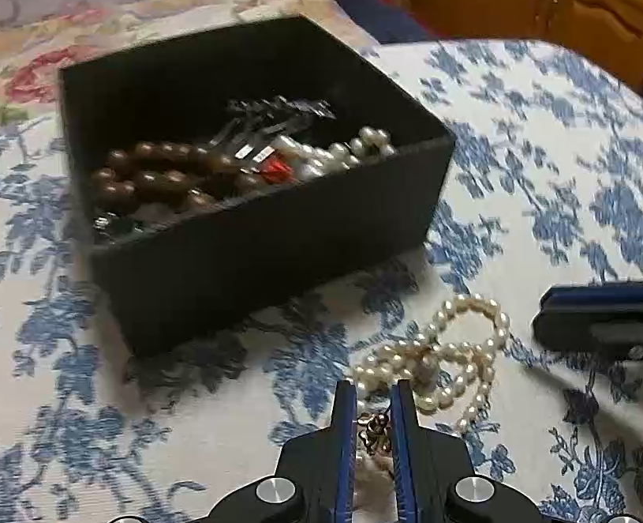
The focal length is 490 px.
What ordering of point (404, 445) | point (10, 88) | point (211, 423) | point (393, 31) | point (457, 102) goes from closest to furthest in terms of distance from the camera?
point (404, 445) → point (211, 423) → point (457, 102) → point (10, 88) → point (393, 31)

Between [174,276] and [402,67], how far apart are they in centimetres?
24.6

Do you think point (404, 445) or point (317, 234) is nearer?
point (404, 445)

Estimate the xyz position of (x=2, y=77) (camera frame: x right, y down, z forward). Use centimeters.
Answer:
(-73.9, -41.6, 87.8)

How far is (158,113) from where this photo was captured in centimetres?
22.6

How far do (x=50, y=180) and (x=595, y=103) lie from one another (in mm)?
374

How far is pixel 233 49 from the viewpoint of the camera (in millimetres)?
225

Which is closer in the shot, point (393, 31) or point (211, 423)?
point (211, 423)

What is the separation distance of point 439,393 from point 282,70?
7.10 inches

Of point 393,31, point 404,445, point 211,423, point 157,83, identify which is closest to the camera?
point 404,445

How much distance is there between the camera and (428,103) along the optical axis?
28.8cm

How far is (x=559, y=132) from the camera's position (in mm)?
283

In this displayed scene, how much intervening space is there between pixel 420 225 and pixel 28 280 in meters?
0.166

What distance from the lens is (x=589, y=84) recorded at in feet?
1.134

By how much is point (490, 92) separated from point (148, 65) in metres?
0.225

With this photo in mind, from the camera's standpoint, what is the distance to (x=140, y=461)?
13.7 cm

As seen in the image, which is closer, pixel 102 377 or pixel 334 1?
pixel 102 377

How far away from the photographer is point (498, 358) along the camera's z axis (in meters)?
0.170

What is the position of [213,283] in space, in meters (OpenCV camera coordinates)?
(-0.034, 0.007, 0.152)

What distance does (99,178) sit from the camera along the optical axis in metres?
0.200

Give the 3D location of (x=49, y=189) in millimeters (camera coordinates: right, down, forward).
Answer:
(-139, -37, 217)

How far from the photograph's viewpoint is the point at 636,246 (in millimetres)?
217

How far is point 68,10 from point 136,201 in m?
1.955
